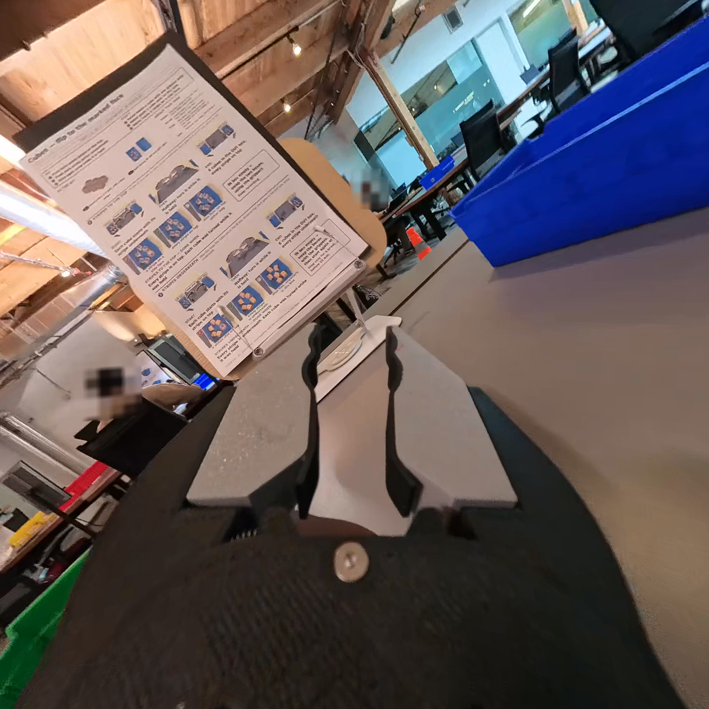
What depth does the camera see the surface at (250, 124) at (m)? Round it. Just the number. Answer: 0.44
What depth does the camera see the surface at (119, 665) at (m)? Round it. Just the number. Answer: 0.04
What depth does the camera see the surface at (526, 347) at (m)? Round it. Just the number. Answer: 0.26
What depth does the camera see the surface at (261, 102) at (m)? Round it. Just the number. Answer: 4.59
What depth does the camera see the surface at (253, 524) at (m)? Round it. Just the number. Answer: 0.07
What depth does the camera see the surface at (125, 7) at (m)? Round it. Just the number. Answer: 2.52
